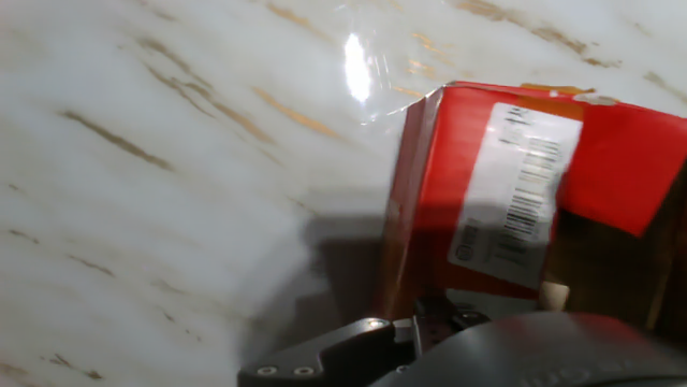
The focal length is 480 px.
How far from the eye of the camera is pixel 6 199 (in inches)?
14.20

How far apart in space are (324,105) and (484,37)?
0.412 ft

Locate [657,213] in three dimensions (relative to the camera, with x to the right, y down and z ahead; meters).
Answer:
(0.151, 0.009, 0.240)

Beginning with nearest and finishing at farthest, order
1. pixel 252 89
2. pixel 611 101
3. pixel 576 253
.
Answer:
1. pixel 611 101
2. pixel 576 253
3. pixel 252 89

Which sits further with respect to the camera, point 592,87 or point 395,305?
point 592,87

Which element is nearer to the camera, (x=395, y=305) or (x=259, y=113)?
(x=395, y=305)

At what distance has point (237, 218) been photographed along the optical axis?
365 millimetres

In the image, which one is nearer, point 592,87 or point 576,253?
point 576,253

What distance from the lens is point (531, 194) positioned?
0.210m

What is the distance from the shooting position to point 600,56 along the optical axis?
0.355m

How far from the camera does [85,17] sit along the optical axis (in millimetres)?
346

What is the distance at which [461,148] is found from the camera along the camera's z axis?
21.6cm

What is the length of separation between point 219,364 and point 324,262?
0.115 metres

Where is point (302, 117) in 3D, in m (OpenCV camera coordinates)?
(-0.036, -0.057, 0.357)

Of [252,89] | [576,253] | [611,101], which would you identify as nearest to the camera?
[611,101]

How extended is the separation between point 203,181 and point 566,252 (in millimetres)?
260

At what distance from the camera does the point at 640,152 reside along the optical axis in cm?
22.7

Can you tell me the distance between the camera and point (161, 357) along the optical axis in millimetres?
377

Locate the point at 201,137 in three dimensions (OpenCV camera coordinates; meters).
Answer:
(-0.110, -0.043, 0.357)

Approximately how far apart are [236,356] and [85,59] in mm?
246

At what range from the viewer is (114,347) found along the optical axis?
1.231ft

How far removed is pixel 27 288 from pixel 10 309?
0.072 ft

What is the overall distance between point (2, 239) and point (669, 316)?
17.00 inches
